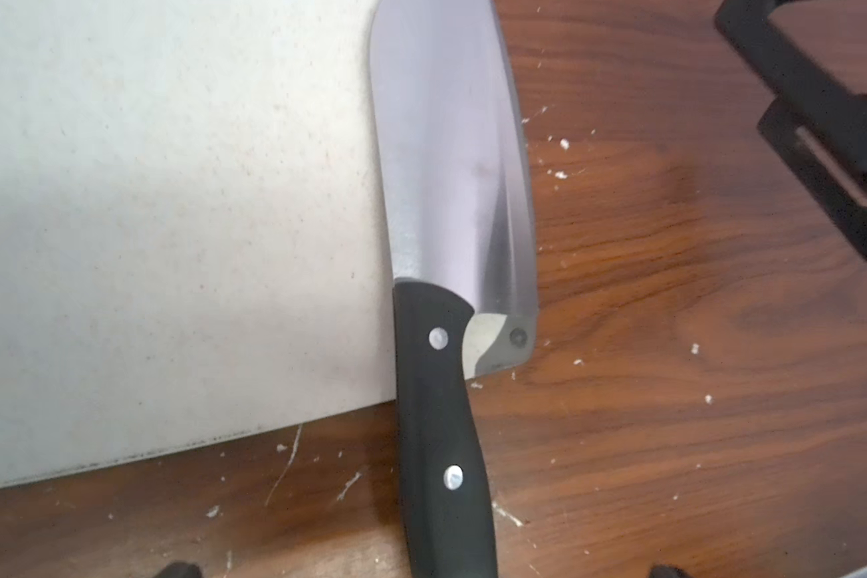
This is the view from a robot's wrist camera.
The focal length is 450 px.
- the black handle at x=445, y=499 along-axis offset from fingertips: 5cm
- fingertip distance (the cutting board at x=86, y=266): 15cm
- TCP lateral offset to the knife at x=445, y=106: Right: 1cm
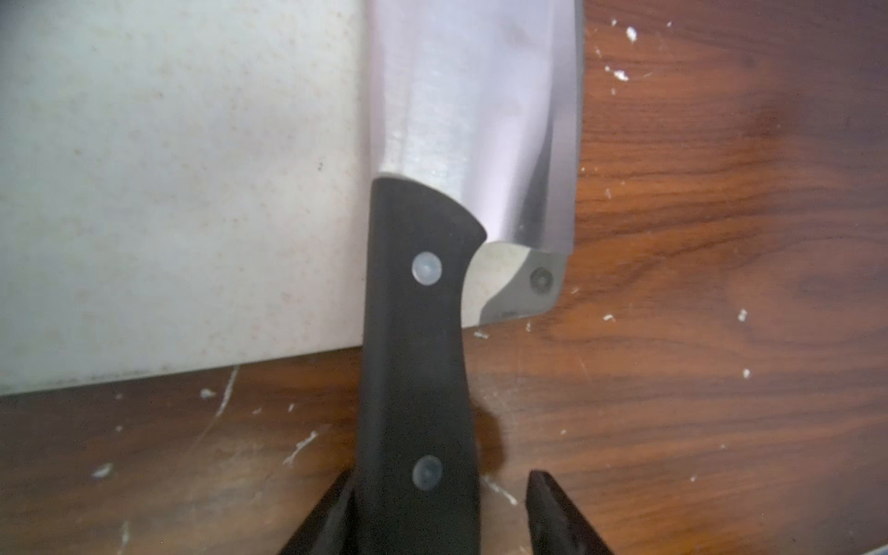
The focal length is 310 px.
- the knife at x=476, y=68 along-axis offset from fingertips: 5cm
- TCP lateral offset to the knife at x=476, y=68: Right: 1cm
